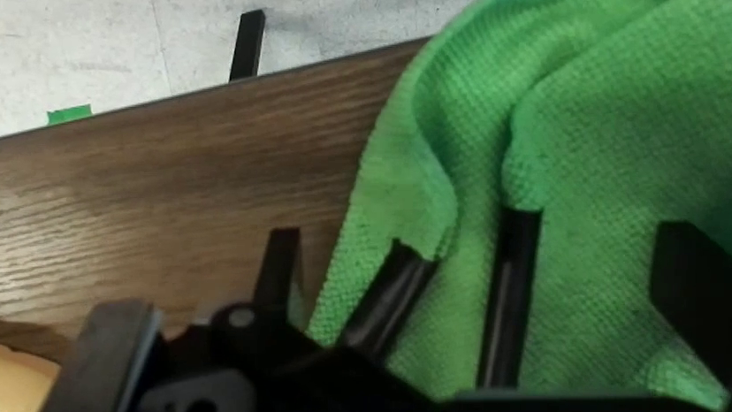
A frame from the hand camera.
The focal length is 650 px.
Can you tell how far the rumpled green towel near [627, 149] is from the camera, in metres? 0.154 m
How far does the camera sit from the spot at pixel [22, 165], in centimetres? 19.6 cm
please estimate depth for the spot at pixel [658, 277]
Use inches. 6.0 in
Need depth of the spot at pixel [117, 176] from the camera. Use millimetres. 193 mm
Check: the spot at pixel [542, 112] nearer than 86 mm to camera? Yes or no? no
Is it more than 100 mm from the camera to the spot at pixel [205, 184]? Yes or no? yes
